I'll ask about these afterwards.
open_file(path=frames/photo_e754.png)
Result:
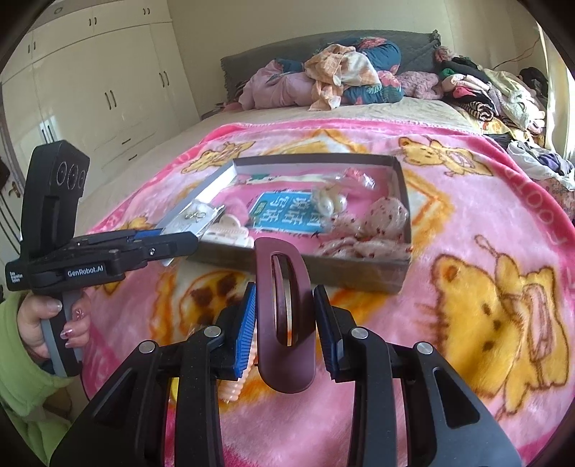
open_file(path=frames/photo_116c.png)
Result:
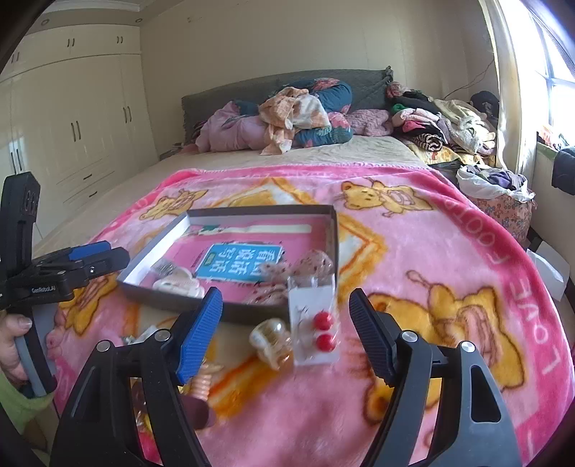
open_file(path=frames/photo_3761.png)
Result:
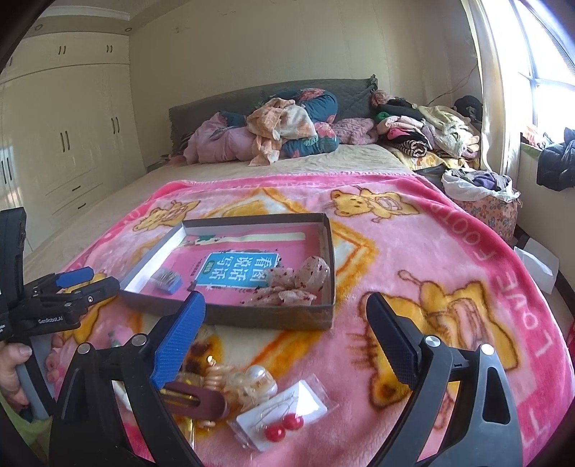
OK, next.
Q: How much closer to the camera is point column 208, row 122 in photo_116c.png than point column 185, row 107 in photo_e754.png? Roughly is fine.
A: 604 mm
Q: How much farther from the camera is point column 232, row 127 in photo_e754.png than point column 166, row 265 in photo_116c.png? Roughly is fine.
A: 481 mm
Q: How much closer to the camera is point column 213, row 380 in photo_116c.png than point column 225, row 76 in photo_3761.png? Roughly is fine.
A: 1681 mm
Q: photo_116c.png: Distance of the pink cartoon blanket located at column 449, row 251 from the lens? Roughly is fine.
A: about 276 mm
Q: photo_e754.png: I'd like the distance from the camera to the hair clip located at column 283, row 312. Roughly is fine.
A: about 110 mm
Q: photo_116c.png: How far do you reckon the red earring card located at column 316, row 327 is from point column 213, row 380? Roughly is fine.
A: about 116 mm
